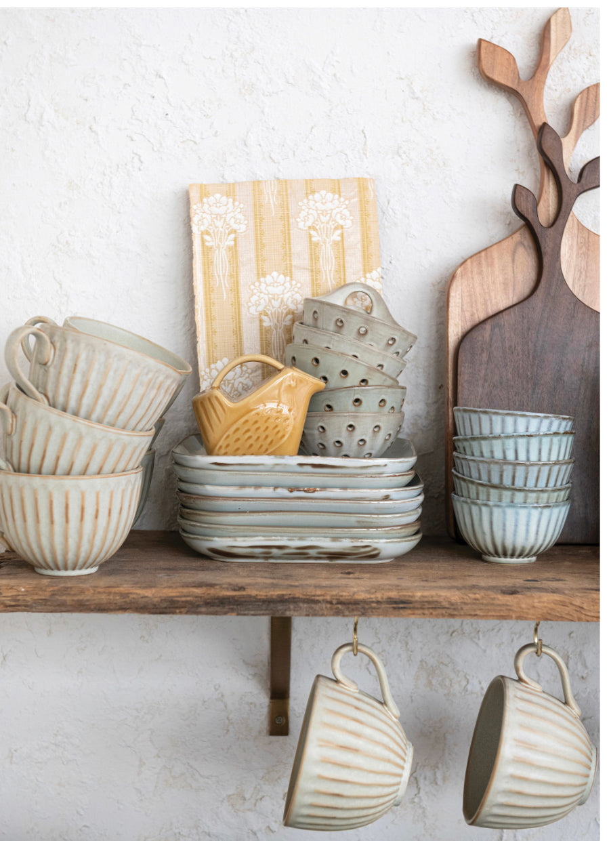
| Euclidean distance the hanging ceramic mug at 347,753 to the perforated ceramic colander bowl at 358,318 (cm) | 35.3 |
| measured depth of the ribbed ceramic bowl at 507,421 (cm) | 84.3 |
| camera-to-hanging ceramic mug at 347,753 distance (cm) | 81.0 |
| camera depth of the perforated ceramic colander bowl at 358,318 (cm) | 85.7 |
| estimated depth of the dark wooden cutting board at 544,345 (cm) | 93.0 |
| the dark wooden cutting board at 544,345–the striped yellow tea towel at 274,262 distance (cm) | 26.0 |
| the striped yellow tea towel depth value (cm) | 94.9 |
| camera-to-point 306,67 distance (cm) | 95.7 |
